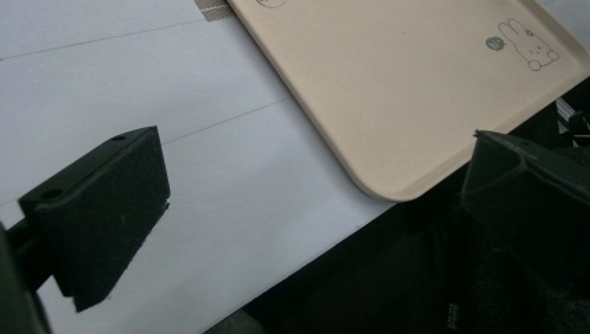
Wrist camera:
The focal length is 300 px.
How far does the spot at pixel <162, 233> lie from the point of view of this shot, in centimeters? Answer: Roughly 16.3 cm
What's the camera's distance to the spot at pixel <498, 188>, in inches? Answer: Roughly 2.9 in
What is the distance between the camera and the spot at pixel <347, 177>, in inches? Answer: Roughly 8.3 in
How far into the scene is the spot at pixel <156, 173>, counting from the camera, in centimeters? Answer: Roughly 8.4 cm
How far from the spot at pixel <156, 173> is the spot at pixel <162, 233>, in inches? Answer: Roughly 3.7 in
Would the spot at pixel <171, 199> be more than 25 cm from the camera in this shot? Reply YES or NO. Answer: NO
